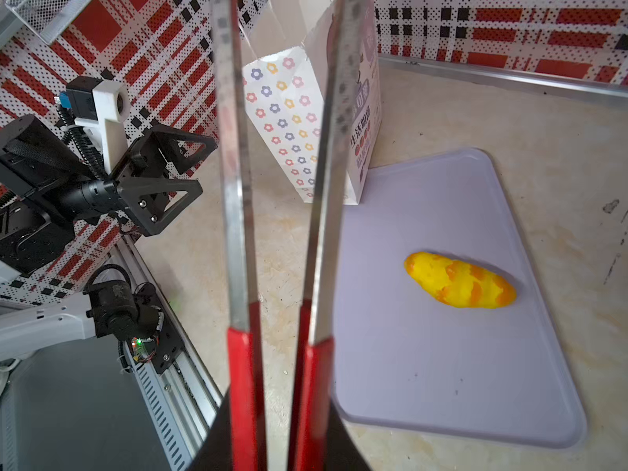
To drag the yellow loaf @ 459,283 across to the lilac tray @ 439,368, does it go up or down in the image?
Down
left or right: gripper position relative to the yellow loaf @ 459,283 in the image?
Left
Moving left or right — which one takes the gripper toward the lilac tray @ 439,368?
Right
